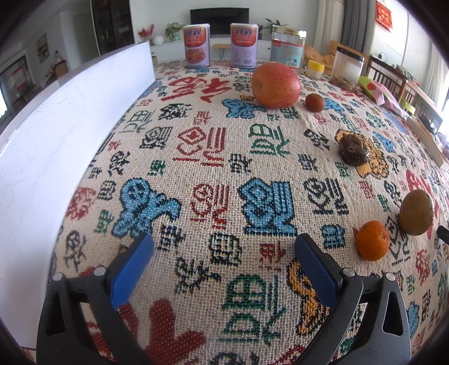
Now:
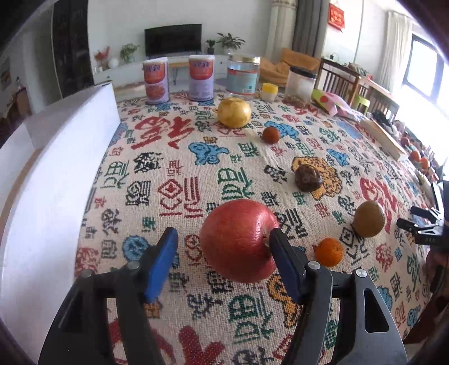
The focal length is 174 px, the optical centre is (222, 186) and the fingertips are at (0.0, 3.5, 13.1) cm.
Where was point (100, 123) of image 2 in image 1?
[132, 74]
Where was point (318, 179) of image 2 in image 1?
[365, 152]
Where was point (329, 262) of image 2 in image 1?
[371, 252]
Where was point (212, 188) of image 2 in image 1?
[241, 140]
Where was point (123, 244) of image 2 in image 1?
[123, 186]
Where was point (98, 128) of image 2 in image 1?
[129, 78]
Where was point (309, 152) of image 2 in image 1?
[355, 128]
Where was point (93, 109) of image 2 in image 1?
[124, 59]
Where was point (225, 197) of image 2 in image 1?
[255, 151]
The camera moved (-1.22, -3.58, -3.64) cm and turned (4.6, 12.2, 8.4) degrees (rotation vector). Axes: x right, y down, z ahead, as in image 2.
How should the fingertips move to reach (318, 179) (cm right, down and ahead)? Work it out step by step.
Same point in image 1: (365, 152)
Lens distortion: too large to triangulate
Estimated depth ≈ 20.8 cm
Right of the camera ≈ 12.9 cm
Down from the camera ≈ -0.8 cm
From the fingertips = (right, down, depth) − fingertips = (12.9, -0.8, 20.8) − (0.0, 3.5, 13.1) = (12.9, -4.3, 7.7) cm
Between the fingers? no
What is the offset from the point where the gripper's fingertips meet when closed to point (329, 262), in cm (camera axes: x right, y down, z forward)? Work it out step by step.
Same point in image 1: (371, 252)
Lens distortion: too large to triangulate
Estimated depth ≈ 13.9 cm
Right of the camera ≈ 10.8 cm
Down from the camera ≈ 7.7 cm
From the fingertips = (right, down, depth) − fingertips = (10.8, 7.7, 13.9) − (0.0, 3.5, 13.1) = (10.8, 4.2, 0.8) cm
Between the fingers? no
